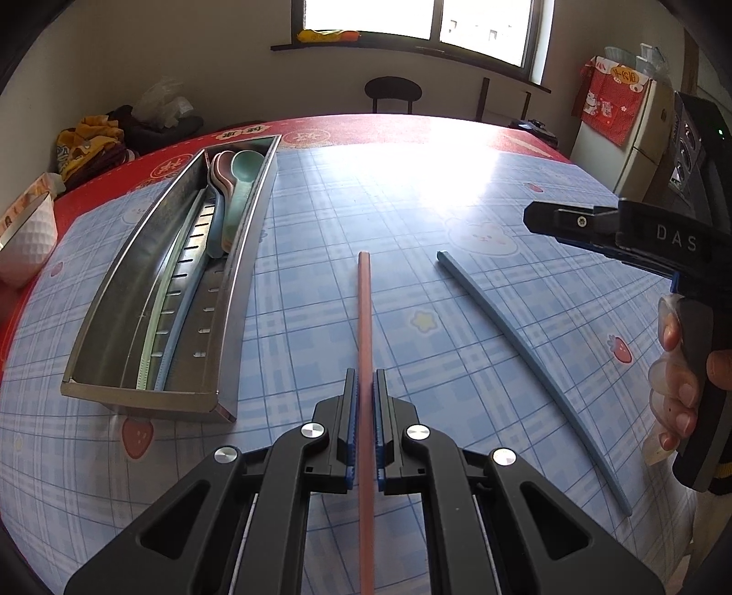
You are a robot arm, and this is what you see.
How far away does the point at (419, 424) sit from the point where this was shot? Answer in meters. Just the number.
0.086

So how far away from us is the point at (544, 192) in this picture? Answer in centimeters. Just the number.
30.1

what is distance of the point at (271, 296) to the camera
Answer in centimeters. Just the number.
16.3

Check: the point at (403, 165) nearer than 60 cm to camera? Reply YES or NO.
YES

